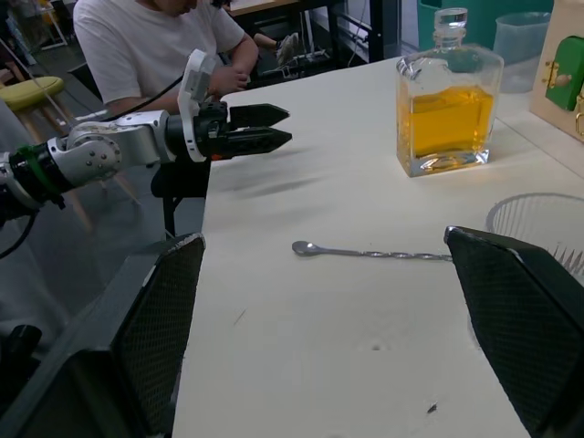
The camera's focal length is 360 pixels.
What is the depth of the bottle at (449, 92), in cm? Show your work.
True size ≈ 9.7 cm
Opposite edges: (396, 92), (497, 92)
Size in pixels = 497 - 396 = 101 px
Distance = focal length · true size / size in pixels = 360 · 9.7 / 101 = 34.6 cm
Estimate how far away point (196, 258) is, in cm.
9.6
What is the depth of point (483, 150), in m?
0.39
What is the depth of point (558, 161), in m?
0.38
